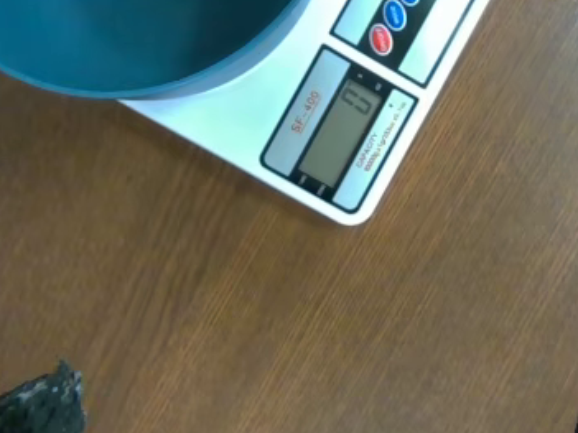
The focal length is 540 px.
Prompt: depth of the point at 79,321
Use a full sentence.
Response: The estimated depth of the point at 79,321 from the camera is 30.0 centimeters.

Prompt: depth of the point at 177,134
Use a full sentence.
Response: The estimated depth of the point at 177,134 from the camera is 29.7 centimeters.

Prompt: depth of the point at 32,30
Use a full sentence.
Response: The estimated depth of the point at 32,30 from the camera is 24.4 centimeters.

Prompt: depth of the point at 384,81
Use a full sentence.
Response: The estimated depth of the point at 384,81 from the camera is 26.7 centimeters.

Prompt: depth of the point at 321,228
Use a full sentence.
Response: The estimated depth of the point at 321,228 from the camera is 28.5 centimeters.

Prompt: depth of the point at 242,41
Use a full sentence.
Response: The estimated depth of the point at 242,41 from the camera is 25.2 centimeters.

